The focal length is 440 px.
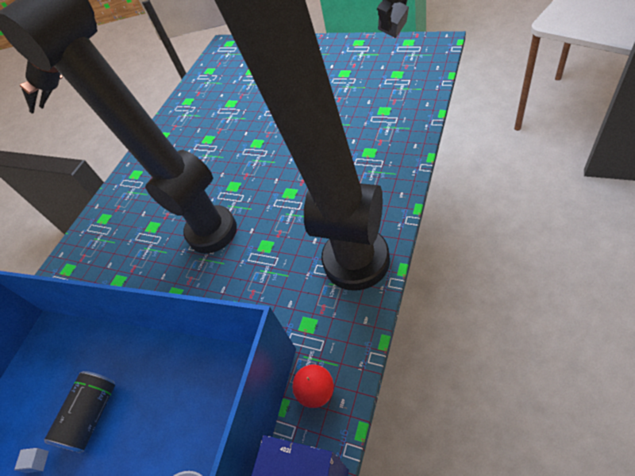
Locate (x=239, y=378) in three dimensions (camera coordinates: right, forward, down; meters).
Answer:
(-0.140, 0.785, 0.252)

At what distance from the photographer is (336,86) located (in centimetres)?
123.4

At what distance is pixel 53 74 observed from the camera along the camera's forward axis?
2.884 ft

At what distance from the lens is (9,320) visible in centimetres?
89.8

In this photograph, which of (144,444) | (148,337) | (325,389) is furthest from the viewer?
(148,337)

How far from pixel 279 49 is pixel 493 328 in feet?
4.112

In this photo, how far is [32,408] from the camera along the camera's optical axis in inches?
32.86

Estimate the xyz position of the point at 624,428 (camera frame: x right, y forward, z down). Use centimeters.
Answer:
(82.5, 118.2, 51.1)

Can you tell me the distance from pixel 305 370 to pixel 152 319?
0.323m

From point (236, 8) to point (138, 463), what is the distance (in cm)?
71.5

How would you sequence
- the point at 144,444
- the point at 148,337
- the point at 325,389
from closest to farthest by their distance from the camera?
1. the point at 325,389
2. the point at 144,444
3. the point at 148,337

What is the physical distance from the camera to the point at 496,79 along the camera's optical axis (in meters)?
2.099

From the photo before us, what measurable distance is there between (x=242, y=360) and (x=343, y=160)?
1.408 feet

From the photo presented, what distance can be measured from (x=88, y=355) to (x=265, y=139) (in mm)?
656

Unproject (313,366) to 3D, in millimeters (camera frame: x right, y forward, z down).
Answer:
(-6, 718, 211)

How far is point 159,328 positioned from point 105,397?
0.496 feet

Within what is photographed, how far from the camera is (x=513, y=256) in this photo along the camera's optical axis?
1541 mm

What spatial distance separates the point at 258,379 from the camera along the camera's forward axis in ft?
2.119

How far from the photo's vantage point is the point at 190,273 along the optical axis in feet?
3.122

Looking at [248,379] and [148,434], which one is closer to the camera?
[248,379]

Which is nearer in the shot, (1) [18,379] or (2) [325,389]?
(2) [325,389]

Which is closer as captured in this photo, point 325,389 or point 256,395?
point 256,395

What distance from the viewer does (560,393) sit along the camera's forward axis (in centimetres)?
126.2
